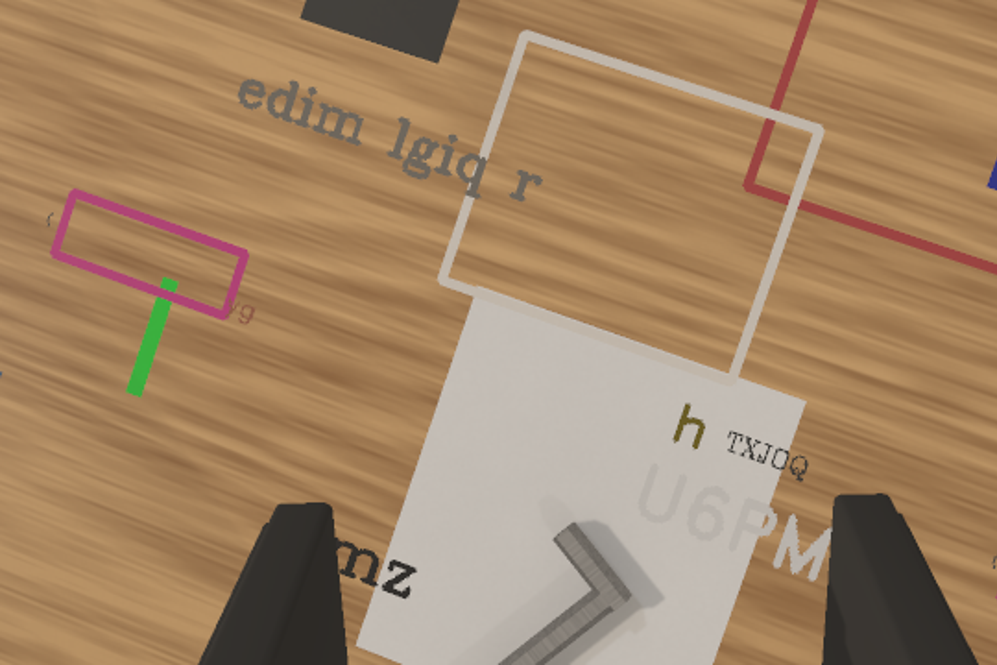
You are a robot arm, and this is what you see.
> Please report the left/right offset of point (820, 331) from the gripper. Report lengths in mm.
Estimate: 37 millimetres right.
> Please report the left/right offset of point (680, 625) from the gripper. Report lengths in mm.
Estimate: 15 millimetres right.
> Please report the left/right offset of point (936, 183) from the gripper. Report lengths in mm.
Estimate: 54 millimetres right.
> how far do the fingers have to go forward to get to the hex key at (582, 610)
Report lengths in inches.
Approx. 2.0 inches.
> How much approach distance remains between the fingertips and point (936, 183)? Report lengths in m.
That'd be 0.071 metres.
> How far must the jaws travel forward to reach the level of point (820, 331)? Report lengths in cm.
Around 6.5 centimetres to go.
